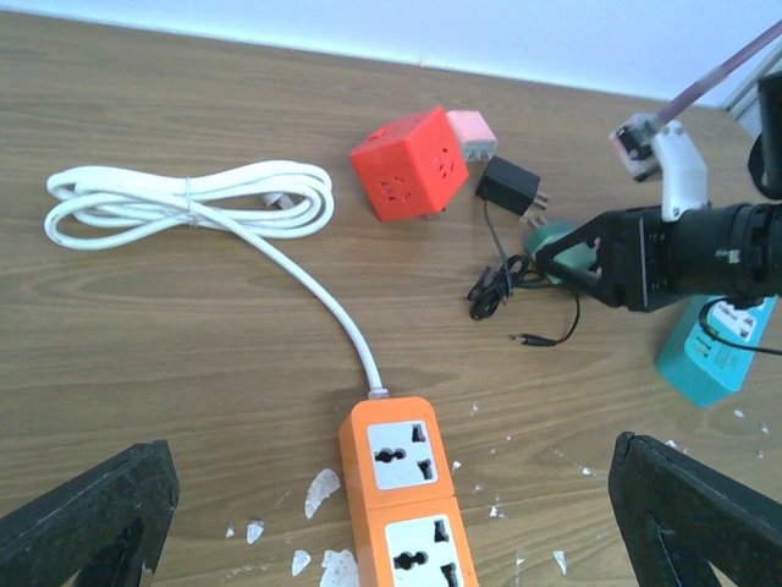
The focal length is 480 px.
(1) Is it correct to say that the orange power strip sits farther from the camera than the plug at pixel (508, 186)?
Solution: No
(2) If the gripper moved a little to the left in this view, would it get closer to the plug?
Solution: No
